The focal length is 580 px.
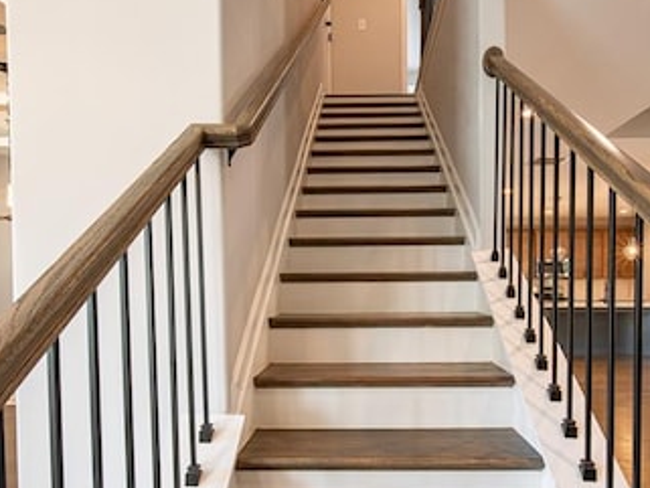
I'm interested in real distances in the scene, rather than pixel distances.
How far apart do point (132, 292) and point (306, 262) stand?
121 cm

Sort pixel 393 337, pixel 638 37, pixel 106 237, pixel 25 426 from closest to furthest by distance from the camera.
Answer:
1. pixel 106 237
2. pixel 25 426
3. pixel 393 337
4. pixel 638 37

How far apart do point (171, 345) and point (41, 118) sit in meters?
0.88

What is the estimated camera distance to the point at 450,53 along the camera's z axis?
3.77 m

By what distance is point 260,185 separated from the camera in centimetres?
238

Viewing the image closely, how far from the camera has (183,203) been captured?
4.97 ft

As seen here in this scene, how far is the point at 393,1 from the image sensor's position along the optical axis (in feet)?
27.2

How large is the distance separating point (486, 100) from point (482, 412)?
1.46 m

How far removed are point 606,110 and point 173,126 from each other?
12.0ft

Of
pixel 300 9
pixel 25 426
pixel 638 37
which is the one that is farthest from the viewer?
pixel 300 9

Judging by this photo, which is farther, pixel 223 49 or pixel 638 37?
pixel 638 37

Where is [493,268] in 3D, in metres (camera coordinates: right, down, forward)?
(0.73, 0.11, 2.47)

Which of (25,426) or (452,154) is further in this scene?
(452,154)

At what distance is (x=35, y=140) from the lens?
180 cm

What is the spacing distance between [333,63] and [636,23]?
5426 millimetres

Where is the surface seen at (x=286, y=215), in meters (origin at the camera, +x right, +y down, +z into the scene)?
(-0.19, -0.13, 2.98)

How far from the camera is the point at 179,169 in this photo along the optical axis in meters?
1.42

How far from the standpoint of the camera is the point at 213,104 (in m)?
1.78

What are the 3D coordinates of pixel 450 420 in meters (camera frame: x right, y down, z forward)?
(0.42, 0.59, 1.87)

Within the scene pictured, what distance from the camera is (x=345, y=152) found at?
13.9 feet

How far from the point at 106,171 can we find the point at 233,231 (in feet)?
1.33

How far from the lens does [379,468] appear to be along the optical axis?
1563 mm

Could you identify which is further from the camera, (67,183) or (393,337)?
(393,337)
